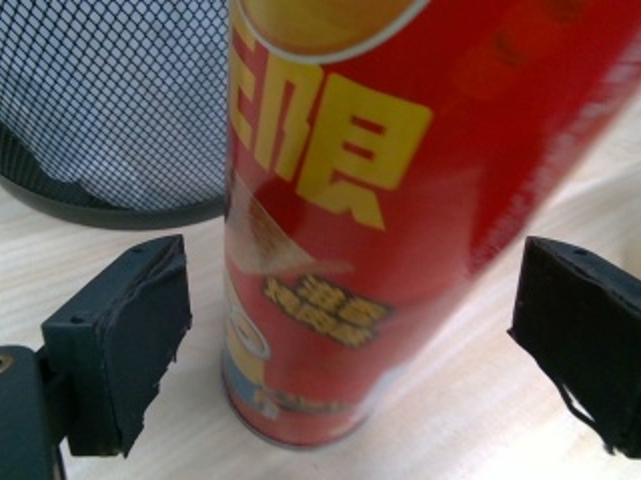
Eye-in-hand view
Report the depth value at pixel (x=71, y=289). A rough figure will do. 19 cm or so.
What is the direct line distance between pixel (x=71, y=289) and pixel (x=55, y=97)? A rough figure will do. About 8 cm, straight-line.
Could you figure out which of pixel (x=149, y=103) and pixel (x=337, y=395) is farther away? Pixel (x=149, y=103), it's more distant.
Depth order question: does pixel (x=5, y=331) come after pixel (x=151, y=303) going away from the camera? Yes.
What is the depth value of pixel (x=459, y=333)? A rough figure will do. 21 cm, roughly.
Estimate the camera's range to pixel (x=55, y=97). A rough figure will do. Around 16 cm.
